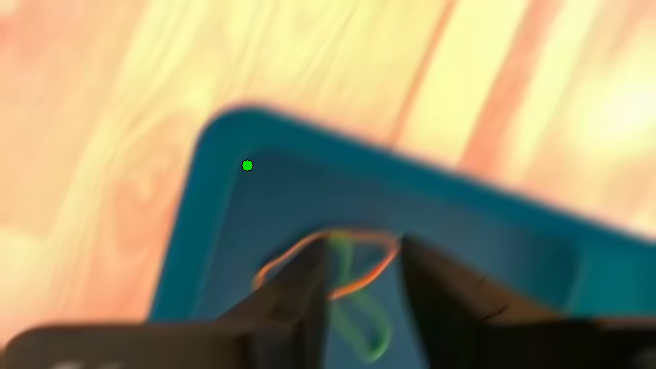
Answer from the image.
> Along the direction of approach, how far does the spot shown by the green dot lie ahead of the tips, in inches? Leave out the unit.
2.8
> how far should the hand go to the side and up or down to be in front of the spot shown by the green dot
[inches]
2.1 to the left, then 0.3 up
